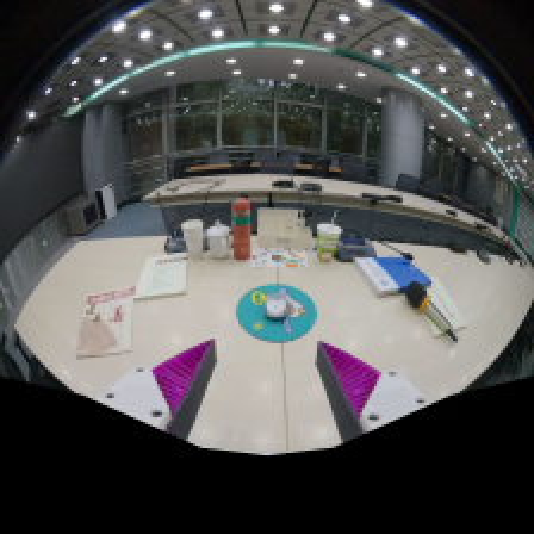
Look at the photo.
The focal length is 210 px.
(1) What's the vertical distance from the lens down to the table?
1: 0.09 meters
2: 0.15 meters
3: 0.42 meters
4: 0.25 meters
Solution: 3
